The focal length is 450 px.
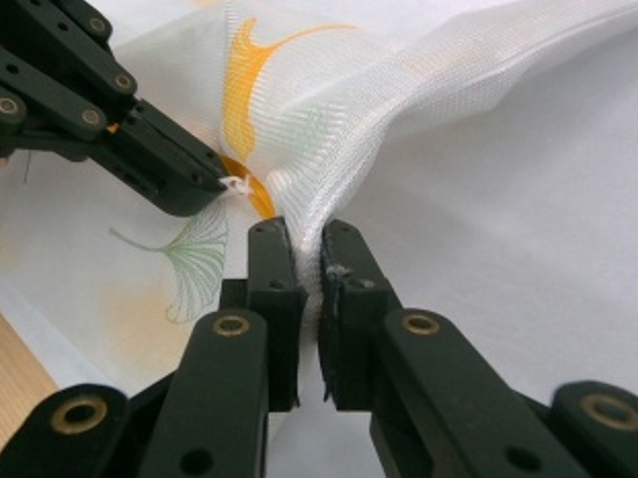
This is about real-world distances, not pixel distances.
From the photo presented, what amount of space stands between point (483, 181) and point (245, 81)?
0.09 meters

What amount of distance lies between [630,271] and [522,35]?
8.0 centimetres

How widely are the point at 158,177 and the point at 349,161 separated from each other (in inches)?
3.01

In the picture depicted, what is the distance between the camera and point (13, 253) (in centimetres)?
20.7

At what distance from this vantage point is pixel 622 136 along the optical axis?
165 millimetres

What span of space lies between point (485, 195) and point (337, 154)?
0.274 feet

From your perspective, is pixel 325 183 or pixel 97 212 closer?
pixel 325 183

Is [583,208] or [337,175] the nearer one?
[337,175]

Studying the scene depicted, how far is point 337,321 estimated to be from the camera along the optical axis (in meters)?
0.08

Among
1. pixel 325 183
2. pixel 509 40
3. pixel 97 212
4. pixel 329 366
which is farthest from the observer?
pixel 97 212

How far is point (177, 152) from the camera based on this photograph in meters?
0.15

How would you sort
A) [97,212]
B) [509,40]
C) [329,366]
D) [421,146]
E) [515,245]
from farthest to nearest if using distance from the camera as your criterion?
[97,212] > [421,146] > [515,245] > [509,40] > [329,366]

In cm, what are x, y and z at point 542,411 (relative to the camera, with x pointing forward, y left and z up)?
(6.4, -3.0, -2.4)

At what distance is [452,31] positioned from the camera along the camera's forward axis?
0.13 meters

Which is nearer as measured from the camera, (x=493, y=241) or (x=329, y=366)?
(x=329, y=366)

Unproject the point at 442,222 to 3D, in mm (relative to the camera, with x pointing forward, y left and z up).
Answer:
(167, -44, 6)

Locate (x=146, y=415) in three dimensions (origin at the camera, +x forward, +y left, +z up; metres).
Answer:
(0.061, 0.025, -0.025)

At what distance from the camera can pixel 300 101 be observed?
0.12 m

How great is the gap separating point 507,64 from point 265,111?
2.73 inches

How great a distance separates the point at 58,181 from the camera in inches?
8.49

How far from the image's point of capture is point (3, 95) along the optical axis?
11.8 centimetres

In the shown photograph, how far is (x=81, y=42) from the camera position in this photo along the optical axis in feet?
0.47

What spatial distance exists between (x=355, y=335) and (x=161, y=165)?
0.10 m
